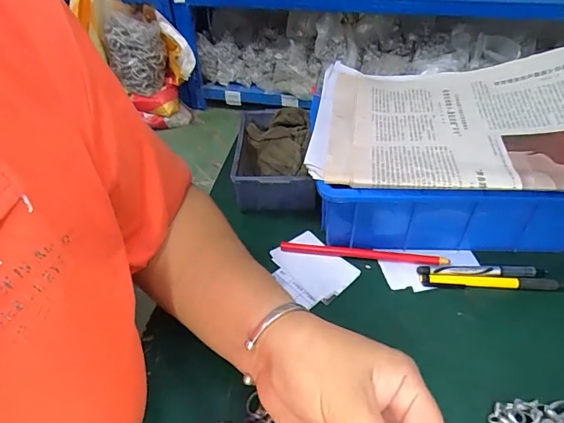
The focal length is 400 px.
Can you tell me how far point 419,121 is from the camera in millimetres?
425

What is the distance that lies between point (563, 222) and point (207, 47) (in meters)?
2.59

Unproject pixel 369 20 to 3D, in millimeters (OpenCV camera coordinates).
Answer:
(542, -1182, 2496)

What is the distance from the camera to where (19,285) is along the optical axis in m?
0.17

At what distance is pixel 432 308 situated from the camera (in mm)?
372

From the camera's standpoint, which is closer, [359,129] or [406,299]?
[406,299]

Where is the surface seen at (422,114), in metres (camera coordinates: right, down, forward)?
(0.151, -0.104, 0.434)

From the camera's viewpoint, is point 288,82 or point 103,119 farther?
point 288,82

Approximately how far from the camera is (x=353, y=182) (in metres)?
0.37

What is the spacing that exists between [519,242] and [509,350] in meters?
0.12

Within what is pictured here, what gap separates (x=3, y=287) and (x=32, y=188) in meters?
0.04

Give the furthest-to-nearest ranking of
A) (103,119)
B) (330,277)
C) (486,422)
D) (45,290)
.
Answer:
(330,277) > (486,422) > (103,119) > (45,290)

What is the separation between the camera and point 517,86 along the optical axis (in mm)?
422

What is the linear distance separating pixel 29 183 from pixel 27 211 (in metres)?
0.01

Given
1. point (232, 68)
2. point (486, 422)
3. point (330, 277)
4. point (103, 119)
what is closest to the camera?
point (103, 119)

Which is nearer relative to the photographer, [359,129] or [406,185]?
[406,185]

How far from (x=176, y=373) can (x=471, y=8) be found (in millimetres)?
2258

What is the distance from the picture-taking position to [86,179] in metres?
0.20

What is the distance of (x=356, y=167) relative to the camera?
377 mm

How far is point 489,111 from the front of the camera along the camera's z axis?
1.365ft

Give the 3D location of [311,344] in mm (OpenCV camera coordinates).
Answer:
(15, 70, 212)

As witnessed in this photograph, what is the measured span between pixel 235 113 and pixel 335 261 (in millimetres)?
2125

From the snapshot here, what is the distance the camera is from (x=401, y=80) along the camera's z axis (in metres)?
0.50
